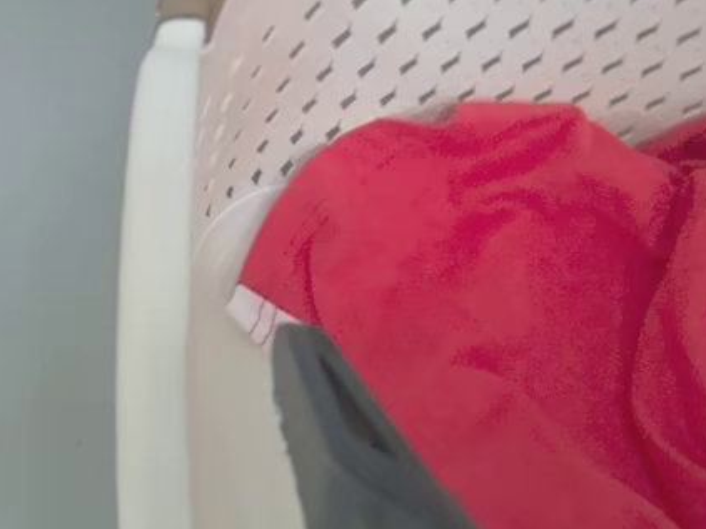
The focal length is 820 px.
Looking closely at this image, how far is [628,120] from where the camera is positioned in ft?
0.986

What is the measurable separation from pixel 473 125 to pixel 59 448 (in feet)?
0.556

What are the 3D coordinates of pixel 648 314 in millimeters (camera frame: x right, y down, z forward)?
(84, 15, 273)

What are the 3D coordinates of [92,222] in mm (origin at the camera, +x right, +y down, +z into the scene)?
(-92, -15, 283)

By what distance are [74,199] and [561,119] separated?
163 millimetres

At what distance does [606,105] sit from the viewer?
294mm

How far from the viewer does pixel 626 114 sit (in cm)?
29.9

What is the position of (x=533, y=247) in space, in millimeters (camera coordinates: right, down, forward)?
(54, -5, 282)

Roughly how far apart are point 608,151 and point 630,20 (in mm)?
41

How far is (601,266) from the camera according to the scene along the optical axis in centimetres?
28.3

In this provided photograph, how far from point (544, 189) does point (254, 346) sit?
0.104 meters

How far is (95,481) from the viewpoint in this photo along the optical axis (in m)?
0.260

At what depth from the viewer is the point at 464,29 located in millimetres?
254

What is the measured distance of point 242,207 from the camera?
0.272 meters

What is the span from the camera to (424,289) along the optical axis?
0.270 metres

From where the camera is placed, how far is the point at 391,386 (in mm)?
259

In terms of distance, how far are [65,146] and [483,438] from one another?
0.172m
